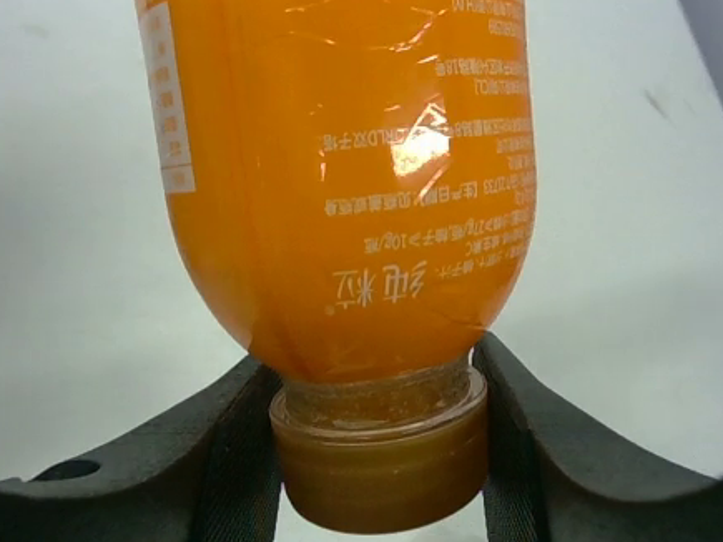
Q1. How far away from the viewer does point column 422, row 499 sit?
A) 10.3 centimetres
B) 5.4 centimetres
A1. A)

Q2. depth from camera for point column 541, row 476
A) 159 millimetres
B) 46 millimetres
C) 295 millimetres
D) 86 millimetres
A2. D)

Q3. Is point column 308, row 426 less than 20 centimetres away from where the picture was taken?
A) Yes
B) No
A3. A)

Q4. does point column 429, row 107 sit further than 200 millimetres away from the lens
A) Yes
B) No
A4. B)

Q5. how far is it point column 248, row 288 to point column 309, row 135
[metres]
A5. 0.024 metres.

